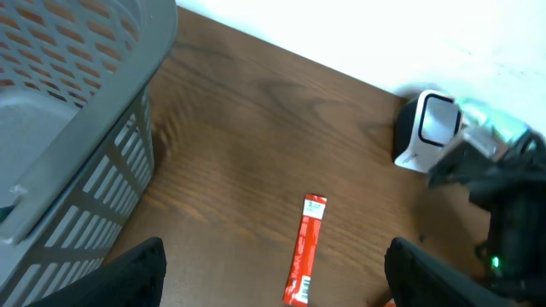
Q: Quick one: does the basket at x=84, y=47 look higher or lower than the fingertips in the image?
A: Higher.
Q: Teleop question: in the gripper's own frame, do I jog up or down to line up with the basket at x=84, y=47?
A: Up.
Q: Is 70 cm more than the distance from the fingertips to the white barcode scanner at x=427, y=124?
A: Yes.
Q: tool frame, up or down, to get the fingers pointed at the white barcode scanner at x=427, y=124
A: Down.
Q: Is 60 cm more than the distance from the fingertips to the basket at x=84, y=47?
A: Yes.
